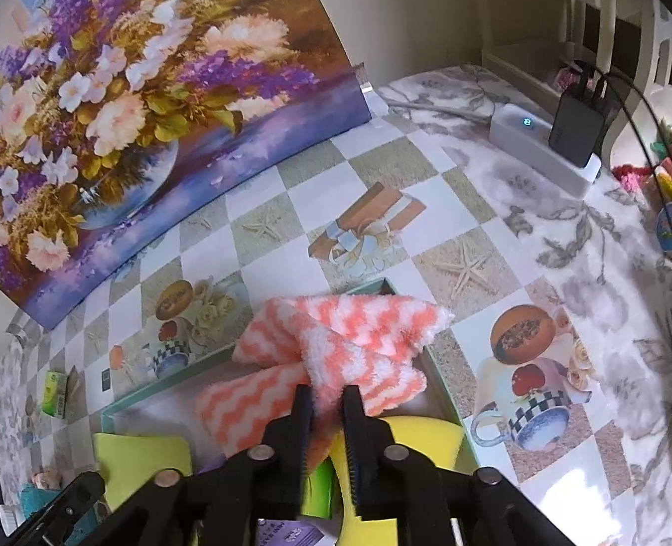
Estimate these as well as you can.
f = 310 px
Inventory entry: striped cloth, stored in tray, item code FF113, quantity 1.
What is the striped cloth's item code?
The striped cloth's item code is FF113.
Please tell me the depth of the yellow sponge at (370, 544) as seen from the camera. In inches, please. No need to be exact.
approx. 5 inches
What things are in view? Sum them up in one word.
Housewares
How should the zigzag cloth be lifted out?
Pinch a bunched fold firmly and lift it straight up so it doesn't drag other items along.
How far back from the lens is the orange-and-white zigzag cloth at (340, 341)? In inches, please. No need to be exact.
approx. 5 inches
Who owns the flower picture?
Can't tell from the photo.
